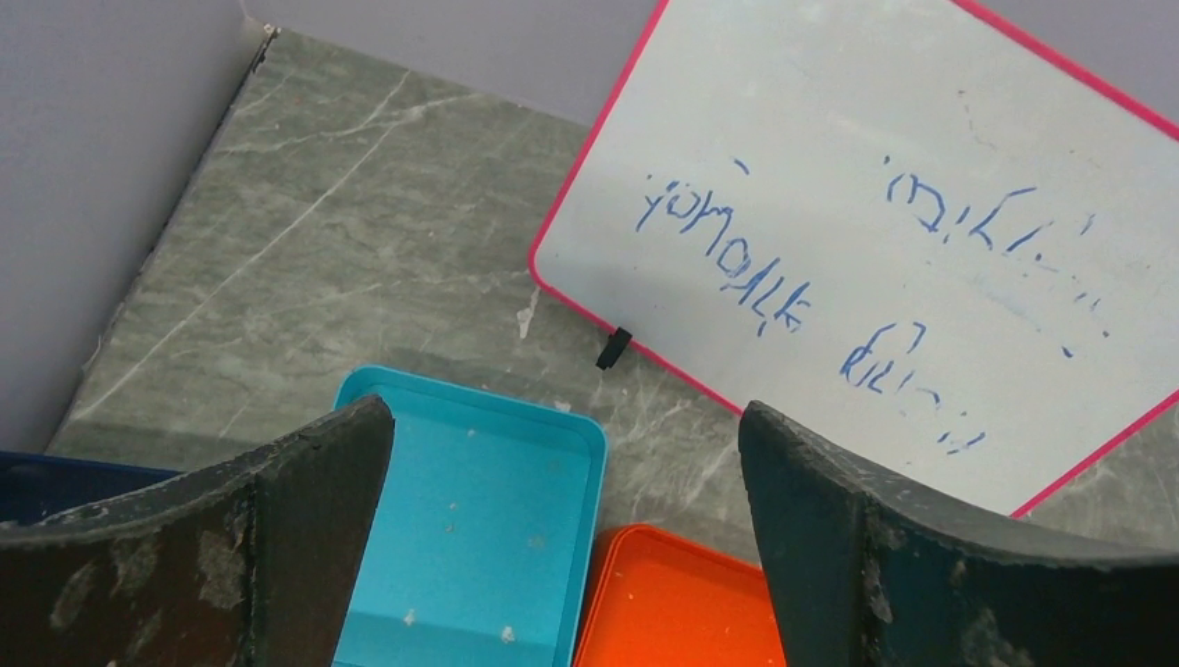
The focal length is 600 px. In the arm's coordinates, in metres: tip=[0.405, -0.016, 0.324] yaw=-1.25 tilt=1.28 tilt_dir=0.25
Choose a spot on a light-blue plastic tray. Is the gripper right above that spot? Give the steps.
Light-blue plastic tray: at (480, 538)
Where the gripper would land: (478, 518)
Error right in the picture ≈ 0.003 m
Error up in the picture ≈ -0.013 m
Picture right, in the arm's axes = (cos(yaw), sin(yaw)) = (cos(-1.25), sin(-1.25)) = (0.315, -0.949)
Picture up, in the arm's axes = (-sin(yaw), cos(yaw)) = (0.949, 0.315)
Move = error right × picture right + error up × picture up = 0.003 × (0.315, -0.949) + (-0.013) × (0.949, 0.315) = (-0.011, -0.007) m
Goal = tip + move = (0.405, -0.016) + (-0.011, -0.007) = (0.394, -0.023) m
Distance to move = √((-0.011)² + (-0.007)²) = 0.013 m
Lined up (within 0.02 m)? 0.013 < 0.02, so yes
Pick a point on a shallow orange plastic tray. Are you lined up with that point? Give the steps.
Shallow orange plastic tray: at (681, 612)
Where the gripper would land: (478, 518)
Error right in the picture ≈ 0.154 m
Error up in the picture ≈ -0.061 m
Picture right, in the arm's axes = (cos(yaw), sin(yaw)) = (cos(-1.25), sin(-1.25)) = (0.315, -0.949)
Picture up, in the arm's axes = (-sin(yaw), cos(yaw)) = (0.949, 0.315)
Move = error right × picture right + error up × picture up = 0.154 × (0.315, -0.949) + (-0.061) × (0.949, 0.315) = (-0.009, -0.165) m
Goal = tip + move = (0.405, -0.016) + (-0.009, -0.165) = (0.396, -0.181) m
Distance to move = √((-0.009)² + (-0.165)²) = 0.165 m
Lined up (within 0.02 m)? 0.165 ≥ 0.02, so no
